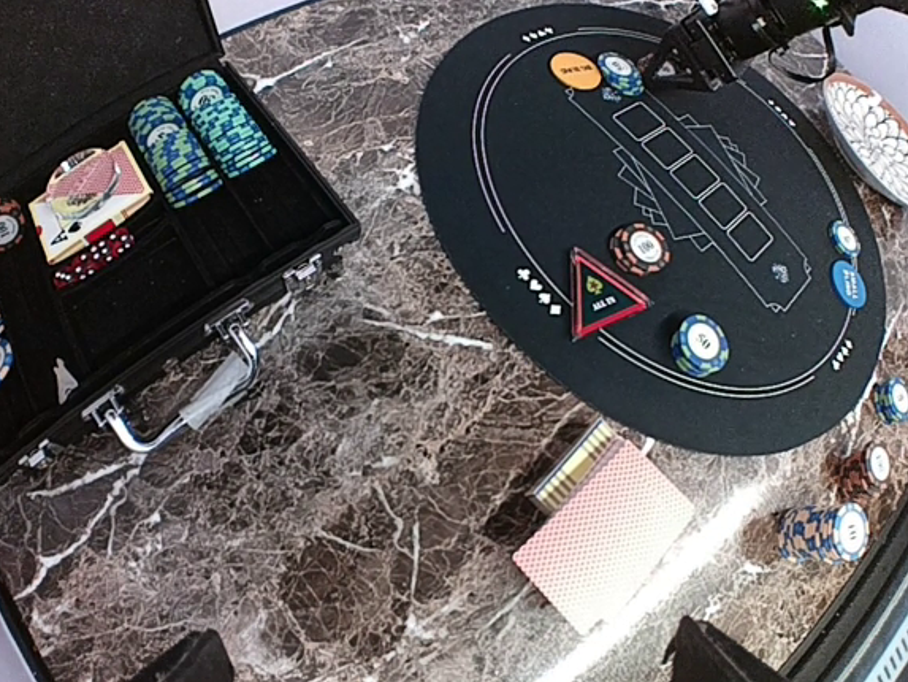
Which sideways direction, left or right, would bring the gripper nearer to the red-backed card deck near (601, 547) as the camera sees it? right
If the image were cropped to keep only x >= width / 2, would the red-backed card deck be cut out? no
